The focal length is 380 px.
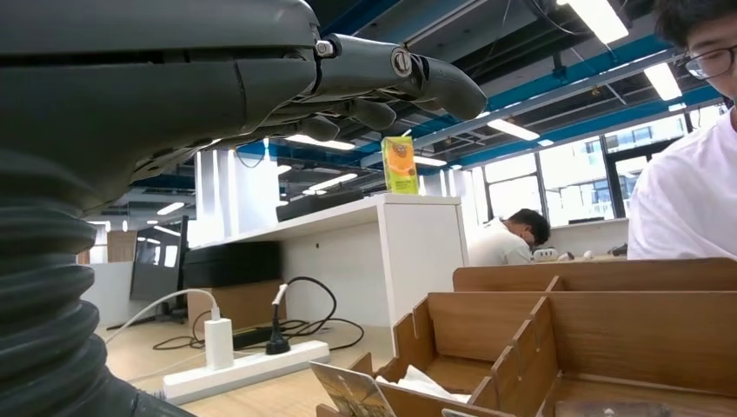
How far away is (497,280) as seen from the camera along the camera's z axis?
292 mm

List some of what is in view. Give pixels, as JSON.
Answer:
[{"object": "card", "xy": [352, 392]}, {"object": "box", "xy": [591, 322]}]

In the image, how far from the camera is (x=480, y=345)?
10.75 inches
